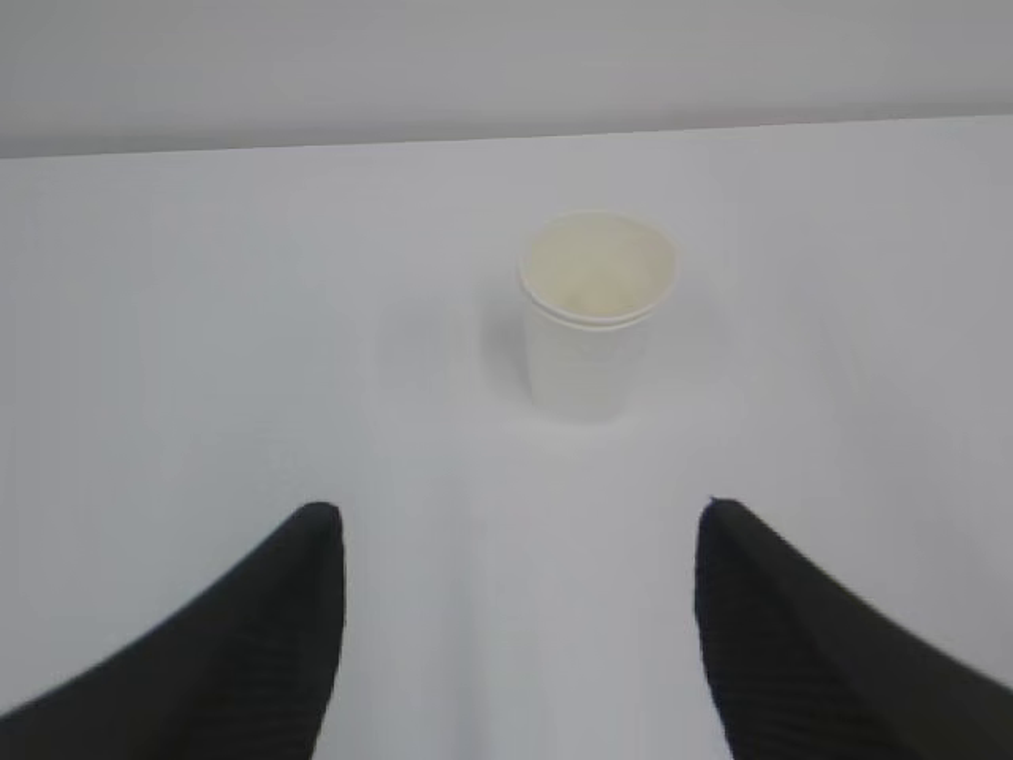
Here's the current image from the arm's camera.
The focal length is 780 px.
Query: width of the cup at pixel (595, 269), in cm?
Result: It's about 5.7cm across.
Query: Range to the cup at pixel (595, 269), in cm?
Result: 36.4cm, roughly.
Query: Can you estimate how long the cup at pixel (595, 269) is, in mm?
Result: I'd say 98mm.
